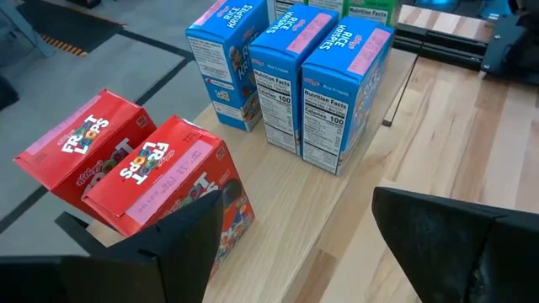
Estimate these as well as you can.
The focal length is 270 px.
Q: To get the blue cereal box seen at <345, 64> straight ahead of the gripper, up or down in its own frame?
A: up
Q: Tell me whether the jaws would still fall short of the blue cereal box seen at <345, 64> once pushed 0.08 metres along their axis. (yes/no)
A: yes
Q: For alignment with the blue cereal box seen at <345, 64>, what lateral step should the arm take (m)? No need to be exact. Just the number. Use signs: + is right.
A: 0.04
